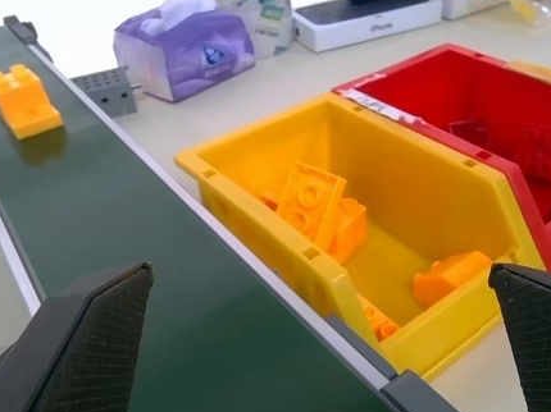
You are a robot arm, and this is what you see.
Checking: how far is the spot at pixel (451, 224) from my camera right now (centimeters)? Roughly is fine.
Approximately 28 cm.

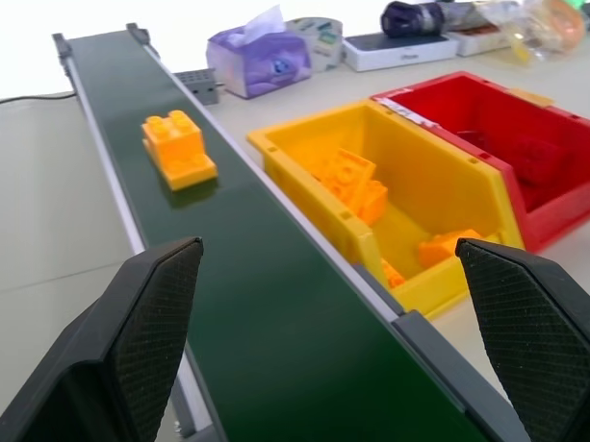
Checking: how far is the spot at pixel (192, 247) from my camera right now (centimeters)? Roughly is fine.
Approximately 10 cm.

